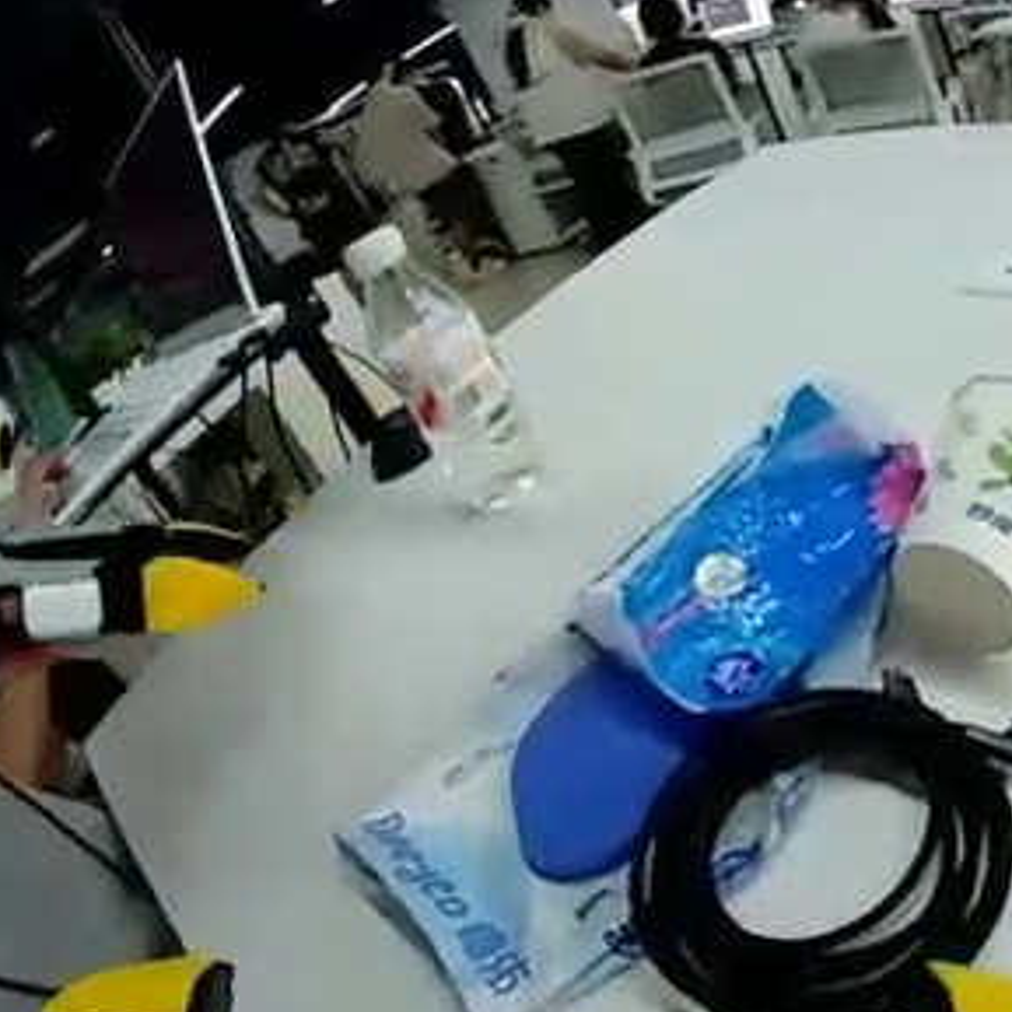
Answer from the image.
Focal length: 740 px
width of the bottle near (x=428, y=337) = 55 mm
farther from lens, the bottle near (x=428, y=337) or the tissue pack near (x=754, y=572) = The bottle
